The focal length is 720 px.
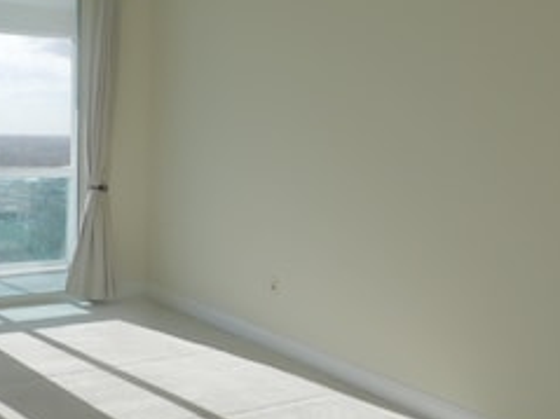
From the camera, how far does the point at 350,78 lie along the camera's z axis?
408cm

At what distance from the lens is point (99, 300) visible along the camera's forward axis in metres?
5.47

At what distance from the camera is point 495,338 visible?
3.43m

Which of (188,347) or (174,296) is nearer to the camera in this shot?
(188,347)

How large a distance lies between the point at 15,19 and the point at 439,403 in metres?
3.81

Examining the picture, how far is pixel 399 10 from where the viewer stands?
380 centimetres

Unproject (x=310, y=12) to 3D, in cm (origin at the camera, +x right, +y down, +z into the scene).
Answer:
(14, -111, 429)

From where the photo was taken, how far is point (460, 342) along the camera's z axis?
3565 mm

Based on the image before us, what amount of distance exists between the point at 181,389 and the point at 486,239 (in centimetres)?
163

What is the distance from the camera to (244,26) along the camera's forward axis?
187 inches

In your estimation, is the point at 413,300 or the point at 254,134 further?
the point at 254,134

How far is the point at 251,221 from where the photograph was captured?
15.6 ft

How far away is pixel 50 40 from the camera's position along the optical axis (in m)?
5.27

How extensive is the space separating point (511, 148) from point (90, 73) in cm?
320

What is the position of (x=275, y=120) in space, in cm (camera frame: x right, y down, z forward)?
(-6, -54, 456)

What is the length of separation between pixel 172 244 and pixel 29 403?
7.64 feet

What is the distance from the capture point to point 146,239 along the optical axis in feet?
19.0

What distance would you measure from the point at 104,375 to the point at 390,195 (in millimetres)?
1795

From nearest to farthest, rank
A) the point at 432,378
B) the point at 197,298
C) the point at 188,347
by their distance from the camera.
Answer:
the point at 432,378, the point at 188,347, the point at 197,298

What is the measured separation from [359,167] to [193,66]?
175 cm

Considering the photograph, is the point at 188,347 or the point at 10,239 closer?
the point at 188,347

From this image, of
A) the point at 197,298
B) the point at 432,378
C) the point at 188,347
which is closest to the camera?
the point at 432,378

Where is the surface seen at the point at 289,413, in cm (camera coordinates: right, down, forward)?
(3, 100, 353)
